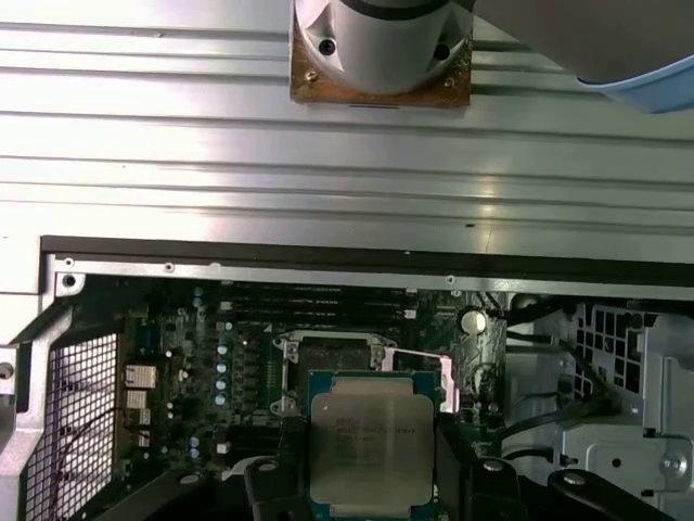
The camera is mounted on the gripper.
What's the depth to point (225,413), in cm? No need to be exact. 36 centimeters
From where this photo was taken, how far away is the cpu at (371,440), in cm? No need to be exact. 15 centimeters
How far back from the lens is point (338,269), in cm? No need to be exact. 21 centimeters
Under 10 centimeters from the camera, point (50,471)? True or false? false
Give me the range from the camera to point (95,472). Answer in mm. 297 millimeters
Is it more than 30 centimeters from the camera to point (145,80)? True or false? true
